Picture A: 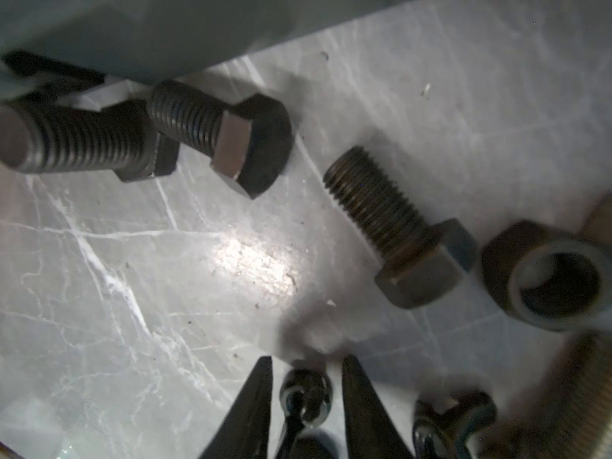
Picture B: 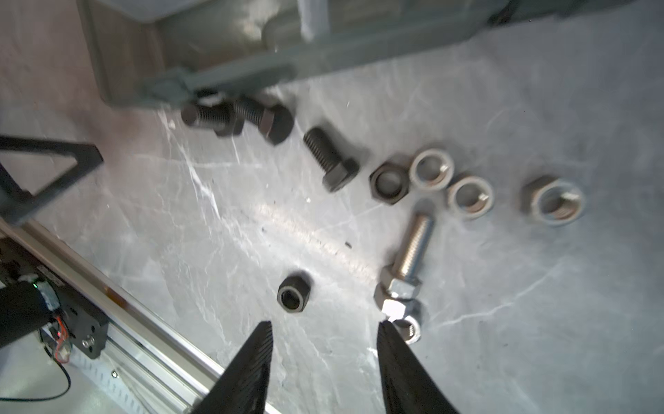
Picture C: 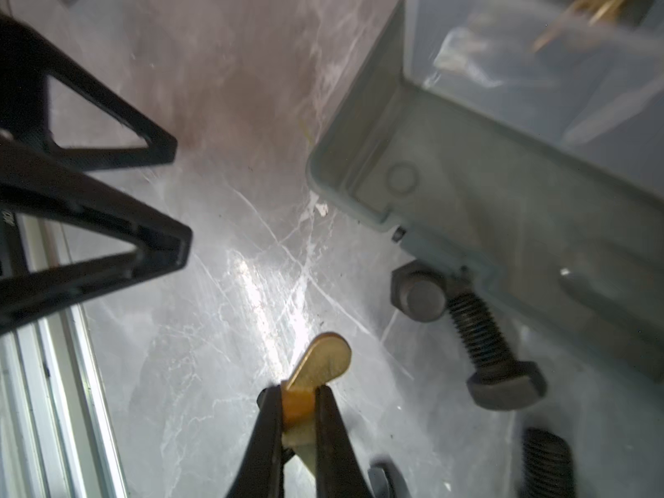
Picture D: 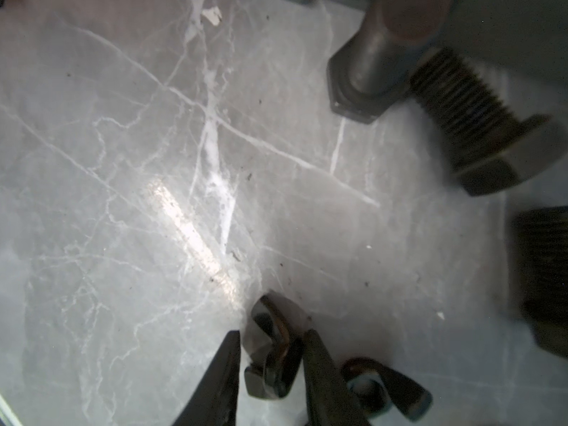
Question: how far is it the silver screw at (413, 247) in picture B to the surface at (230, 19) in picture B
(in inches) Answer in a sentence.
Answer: The straight-line distance between the silver screw at (413, 247) in picture B and the surface at (230, 19) in picture B is 7.6 inches.

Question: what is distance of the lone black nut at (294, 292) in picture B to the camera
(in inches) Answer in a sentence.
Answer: The camera is separated from the lone black nut at (294, 292) in picture B by 7.2 inches.

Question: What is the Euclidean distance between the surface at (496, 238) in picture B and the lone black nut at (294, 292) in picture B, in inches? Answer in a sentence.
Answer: The estimated distance from the lone black nut at (294, 292) in picture B to the surface at (496, 238) in picture B is 5.7 inches.

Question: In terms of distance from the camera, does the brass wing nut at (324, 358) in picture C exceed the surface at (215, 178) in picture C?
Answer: No

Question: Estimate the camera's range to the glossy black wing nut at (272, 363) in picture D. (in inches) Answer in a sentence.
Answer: The distance from the camera to the glossy black wing nut at (272, 363) in picture D is 3.5 inches.

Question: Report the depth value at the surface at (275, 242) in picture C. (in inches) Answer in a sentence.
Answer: Measured from the camera, the surface at (275, 242) in picture C is 6.3 inches away.

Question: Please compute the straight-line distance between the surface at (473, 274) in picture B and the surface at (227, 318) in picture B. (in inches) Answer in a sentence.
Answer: Going straight from the surface at (473, 274) in picture B to the surface at (227, 318) in picture B covers 8.5 inches.

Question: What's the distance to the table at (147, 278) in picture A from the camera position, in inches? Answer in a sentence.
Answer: The scene depth at the table at (147, 278) in picture A is 4.4 inches.

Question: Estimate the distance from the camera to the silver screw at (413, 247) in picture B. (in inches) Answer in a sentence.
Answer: The silver screw at (413, 247) in picture B has a depth from the camera of 5.8 inches.

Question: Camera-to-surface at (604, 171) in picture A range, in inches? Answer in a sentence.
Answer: The depth of the surface at (604, 171) in picture A is 2.6 inches.

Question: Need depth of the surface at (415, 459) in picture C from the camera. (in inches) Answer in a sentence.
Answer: In camera coordinates, the surface at (415, 459) in picture C has a depth of 5.6 inches.

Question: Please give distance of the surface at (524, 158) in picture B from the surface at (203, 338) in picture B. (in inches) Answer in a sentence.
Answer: The segment joining the surface at (524, 158) in picture B and the surface at (203, 338) in picture B has a length of 12.1 inches.

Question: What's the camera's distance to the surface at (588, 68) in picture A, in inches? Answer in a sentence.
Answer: The surface at (588, 68) in picture A has a depth from the camera of 2.4 inches.

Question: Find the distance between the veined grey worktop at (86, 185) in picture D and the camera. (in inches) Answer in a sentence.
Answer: The veined grey worktop at (86, 185) in picture D has a depth from the camera of 3.9 inches.

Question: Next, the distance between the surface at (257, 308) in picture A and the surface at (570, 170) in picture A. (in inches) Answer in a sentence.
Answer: From the surface at (257, 308) in picture A to the surface at (570, 170) in picture A it is 4.1 inches.

